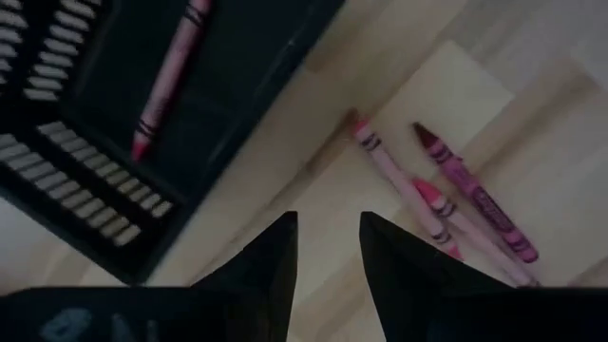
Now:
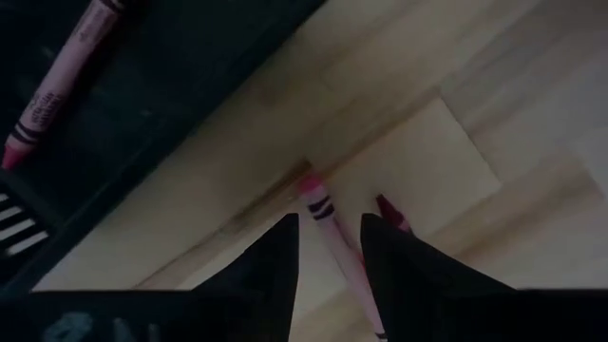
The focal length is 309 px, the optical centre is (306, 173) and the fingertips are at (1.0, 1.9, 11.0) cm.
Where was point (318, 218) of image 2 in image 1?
[370, 150]
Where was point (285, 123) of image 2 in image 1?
[332, 82]
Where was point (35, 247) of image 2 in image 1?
[171, 213]
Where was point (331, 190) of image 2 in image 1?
[375, 127]
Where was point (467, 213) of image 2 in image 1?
[490, 124]
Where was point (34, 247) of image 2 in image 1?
[170, 213]
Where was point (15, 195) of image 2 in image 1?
[144, 178]
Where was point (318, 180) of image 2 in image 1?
[365, 121]
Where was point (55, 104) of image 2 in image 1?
[164, 105]
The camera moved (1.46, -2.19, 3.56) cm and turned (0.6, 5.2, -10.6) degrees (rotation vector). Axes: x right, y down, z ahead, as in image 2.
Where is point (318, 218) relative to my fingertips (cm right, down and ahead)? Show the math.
Match in image 1: (370, 150)
Lens distortion: small
Without the rotation = (370, 150) rotated by (-0.6, -5.2, 10.6) degrees = (344, 163)
Shift in y = 163 - 218 = -55 px
Pixels from centre = 163 - 173 = -10 px
Depth = (focal length × move down - pixels from centre × move ahead) / shift = (309 × (-2.19) - (-10) × 3.56) / (-55) = (-676.71 - (-35.6)) / (-55) = -641.11 / (-55) = 11.7 cm
Right of the camera = (x - centre x) × depth / focal length = (318 - 306) × 11.7 / 309 = 0.5 cm
Down from the camera = (y - centre y) × depth / focal length = (218 - 173) × 11.7 / 309 = 1.7 cm
From the fingertips = (right, down, depth) - fingertips = (0.5, 1.7, 11.7) - (1.0, 1.9, 11.0) = (-0.5, -0.2, 0.7) cm
Between the fingers? maybe
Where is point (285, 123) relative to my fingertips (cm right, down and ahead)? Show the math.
Match in image 1: (332, 82)
Lens distortion: small
Without the rotation = (332, 82) rotated by (-0.6, -5.2, 10.6) degrees = (320, 90)
Shift in x = 320 - 285 = 35 px
Pixels from centre = 320 - 306 = 14 px
Depth = (focal length × move right - pixels from centre × move ahead) / shift = (309 × 1.46 - 14 × 3.56) / 35 = (451.14 - 49.84) / 35 = 401.3 / 35 = 11.5 cm
Right of the camera = (x - centre x) × depth / focal length = (285 - 306) × 11.5 / 309 = -0.8 cm
Down from the camera = (y - centre y) × depth / focal length = (123 - 173) × 11.5 / 309 = -1.9 cm
From the fingertips = (right, down, depth) - fingertips = (-0.8, -1.9, 11.5) - (1.0, 1.9, 11.0) = (-1.8, -3.8, 0.5) cm
Between the fingers? no
